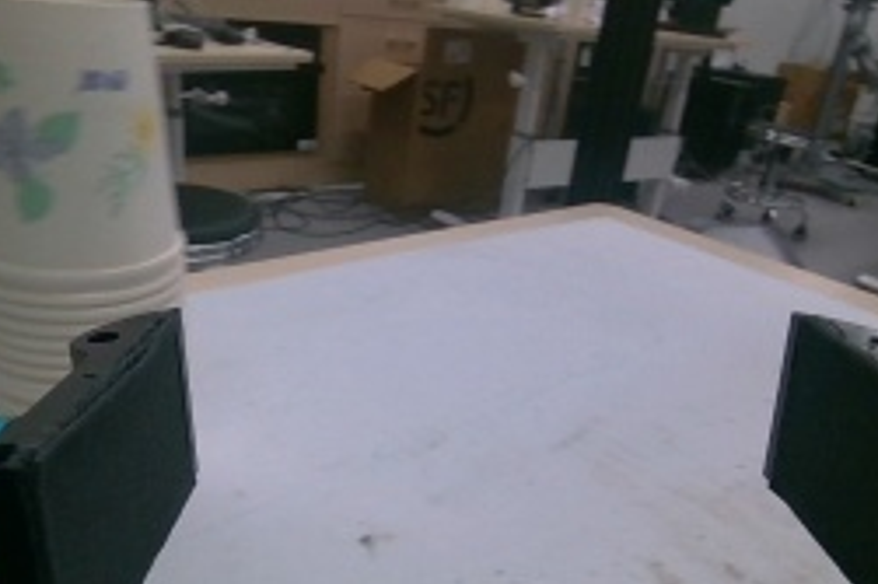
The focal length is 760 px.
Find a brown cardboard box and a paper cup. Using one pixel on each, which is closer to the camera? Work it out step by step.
Brown cardboard box: at (442, 99), depth ≈ 266.9 cm
Paper cup: at (71, 187), depth ≈ 22.8 cm
Compare the depths: 22.8 < 266.9
Answer: paper cup
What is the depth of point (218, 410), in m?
0.364
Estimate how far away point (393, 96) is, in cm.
270.8
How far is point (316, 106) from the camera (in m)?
2.955
